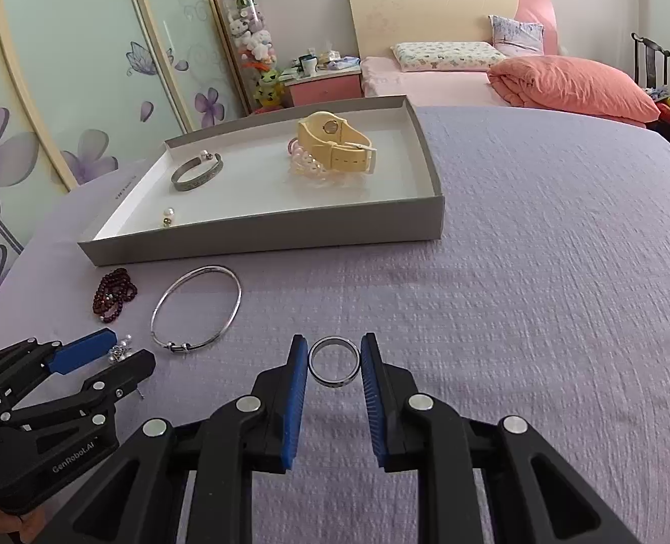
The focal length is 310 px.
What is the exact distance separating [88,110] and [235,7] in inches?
50.90

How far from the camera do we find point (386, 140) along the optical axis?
11.56 inches

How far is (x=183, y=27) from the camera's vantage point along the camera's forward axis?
1.159 metres

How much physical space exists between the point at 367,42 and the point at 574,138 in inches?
74.42

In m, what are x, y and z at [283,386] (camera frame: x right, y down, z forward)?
(-0.015, 0.033, 0.085)

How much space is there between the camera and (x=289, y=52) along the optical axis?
5.718 feet

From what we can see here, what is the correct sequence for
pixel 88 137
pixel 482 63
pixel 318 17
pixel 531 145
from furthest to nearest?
1. pixel 318 17
2. pixel 482 63
3. pixel 88 137
4. pixel 531 145

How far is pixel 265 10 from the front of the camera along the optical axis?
1.497 m

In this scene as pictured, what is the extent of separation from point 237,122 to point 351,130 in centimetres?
17.0

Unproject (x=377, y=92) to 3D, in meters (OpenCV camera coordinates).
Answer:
(0.195, -0.822, 1.252)

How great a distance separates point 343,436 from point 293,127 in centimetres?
32.7

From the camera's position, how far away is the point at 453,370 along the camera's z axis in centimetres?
13.9

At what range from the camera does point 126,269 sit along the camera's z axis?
0.236 meters

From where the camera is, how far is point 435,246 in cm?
19.4

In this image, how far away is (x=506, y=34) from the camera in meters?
1.330

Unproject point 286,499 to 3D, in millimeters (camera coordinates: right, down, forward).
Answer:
(-22, 102, 111)

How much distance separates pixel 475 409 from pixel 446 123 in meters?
0.307

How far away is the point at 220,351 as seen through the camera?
6.68 inches

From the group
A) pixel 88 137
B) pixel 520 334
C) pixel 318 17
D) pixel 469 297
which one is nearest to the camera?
pixel 520 334

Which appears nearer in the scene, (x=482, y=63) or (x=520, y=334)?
(x=520, y=334)

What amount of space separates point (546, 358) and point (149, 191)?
42.1 centimetres

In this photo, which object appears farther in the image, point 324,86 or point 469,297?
point 324,86

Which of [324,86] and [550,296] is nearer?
[550,296]
